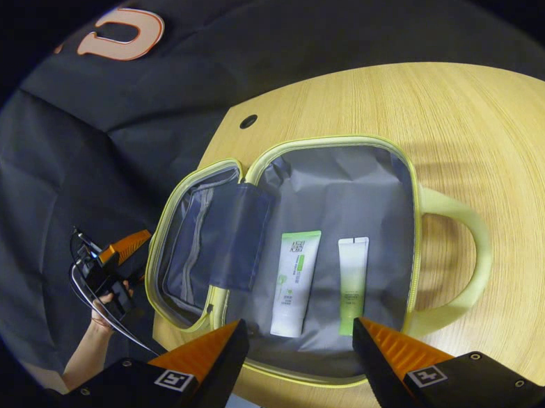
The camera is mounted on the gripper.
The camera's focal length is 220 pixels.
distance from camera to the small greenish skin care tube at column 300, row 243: 11.2 inches
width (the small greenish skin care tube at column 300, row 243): 1.6 inches
